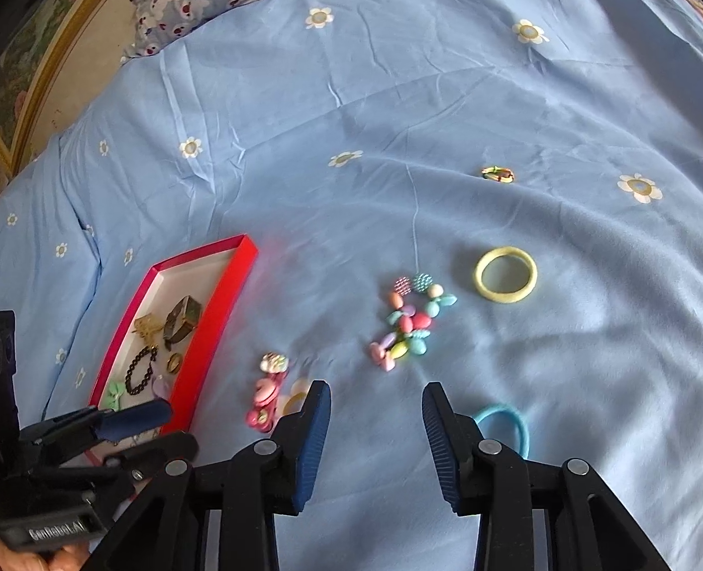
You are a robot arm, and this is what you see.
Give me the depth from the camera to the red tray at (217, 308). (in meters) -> 0.266 m.
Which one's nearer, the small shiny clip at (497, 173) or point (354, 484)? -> Point (354, 484).
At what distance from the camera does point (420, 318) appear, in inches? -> 7.1 in.
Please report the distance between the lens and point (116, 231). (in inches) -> 24.6 in.
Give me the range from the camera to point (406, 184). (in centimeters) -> 26.8 cm.
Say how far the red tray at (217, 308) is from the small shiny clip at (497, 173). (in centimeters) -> 27.8 cm.
